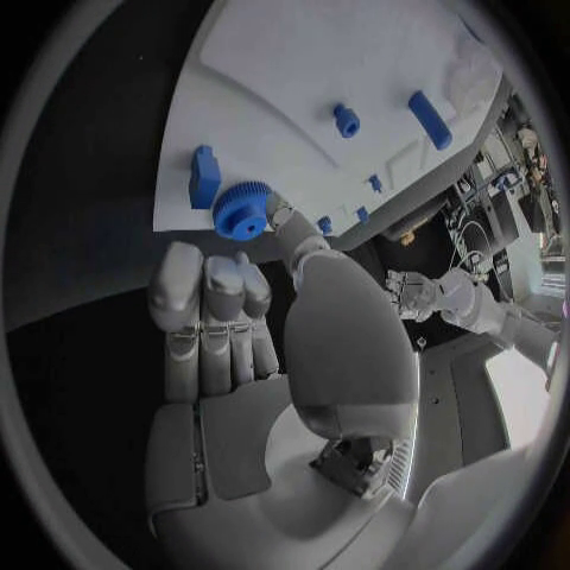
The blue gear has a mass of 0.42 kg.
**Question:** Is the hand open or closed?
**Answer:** The hand looks open, with its fingers apart from the thumb.

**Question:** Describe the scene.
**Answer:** A grey robotic hand reaches toward a pale surface with several blue parts on it, including a toothed gear and a rod. Another robotic hand and some cluttered equipment are visible on the right. The view is round and dark at the edges, as if through a fisheye lens.

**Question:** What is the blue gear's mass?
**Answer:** The blue gear's mass is 0.42 kg.

**Question:** The spot at column 232, row 141 nearer to the lens than the spot at column 361, row 207?
**Answer:** yes

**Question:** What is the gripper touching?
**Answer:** The tip of its thumb appears to be touching a blue toothed gear.

